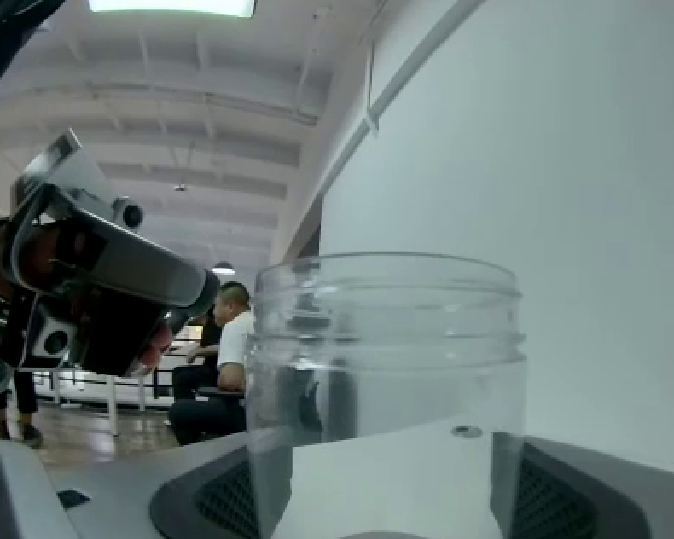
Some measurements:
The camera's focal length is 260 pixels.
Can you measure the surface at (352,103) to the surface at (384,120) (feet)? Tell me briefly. The 3D distance between the surface at (352,103) and the surface at (384,120) comes to 1.9 ft.
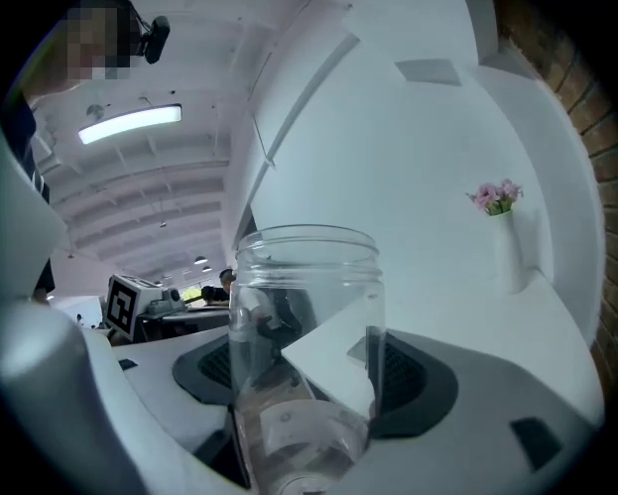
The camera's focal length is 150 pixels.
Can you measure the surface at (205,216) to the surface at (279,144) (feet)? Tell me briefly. The 3D distance between the surface at (205,216) and the surface at (279,144) comes to 14.6 ft.
